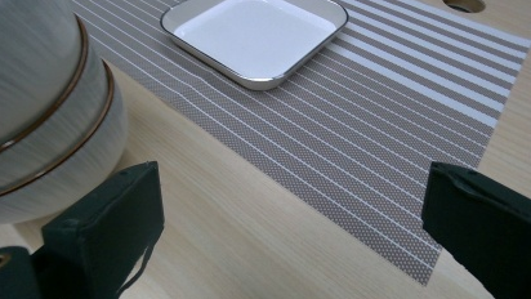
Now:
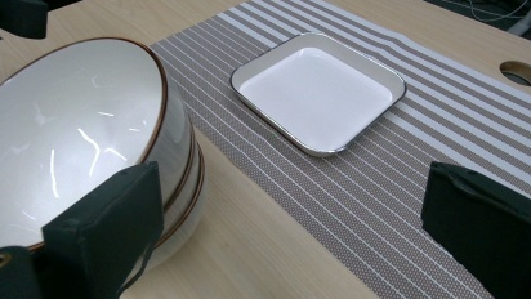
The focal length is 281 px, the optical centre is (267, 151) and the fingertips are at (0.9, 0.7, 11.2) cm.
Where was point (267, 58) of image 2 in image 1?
[203, 0]
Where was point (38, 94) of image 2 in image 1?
out of view
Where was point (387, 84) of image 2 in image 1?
[329, 17]
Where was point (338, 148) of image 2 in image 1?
[276, 76]
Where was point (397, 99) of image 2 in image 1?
[338, 29]
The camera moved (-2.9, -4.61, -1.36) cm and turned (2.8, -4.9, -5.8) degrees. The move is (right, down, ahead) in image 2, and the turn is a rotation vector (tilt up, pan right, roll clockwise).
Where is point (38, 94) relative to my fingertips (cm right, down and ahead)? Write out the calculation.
Same point in image 1: out of view, so can't triangulate
Estimated depth ~ 16.9 cm
Right of the camera ~ -14.0 cm
Down from the camera ~ -3.5 cm
From the fingertips = (right, down, depth) - fingertips = (-14.0, -3.5, 16.9) - (0.9, 0.7, 11.2) = (-14.9, -4.2, 5.7) cm
Between the fingers? no
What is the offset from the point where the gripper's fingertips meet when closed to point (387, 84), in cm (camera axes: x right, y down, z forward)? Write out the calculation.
Same point in image 1: (329, 17)
Lens distortion: small
Without the rotation = (329, 17) rotated by (-2.8, 4.9, 5.8) degrees = (366, 39)
Shift in y = 39 - 84 = -45 px
Pixels from centre = 39 - 151 = -112 px
Depth = (focal length * move down - pixels from centre * move ahead) / shift = (281 * (-4.61) - (-112) * (-1.36)) / (-45) = (-1295.41 - 152.32) / (-45) = -1447.73 / (-45) = 32.2 cm
Right of the camera = (x - centre x) * depth / focal length = (387 - 267) * 32.2 / 281 = 13.8 cm
Down from the camera = (y - centre y) * depth / focal length = (84 - 151) * 32.2 / 281 = -7.7 cm
From the fingertips = (right, down, depth) - fingertips = (13.8, -7.7, 32.2) - (0.9, 0.7, 11.2) = (12.9, -8.4, 21.0) cm
Between the fingers? no
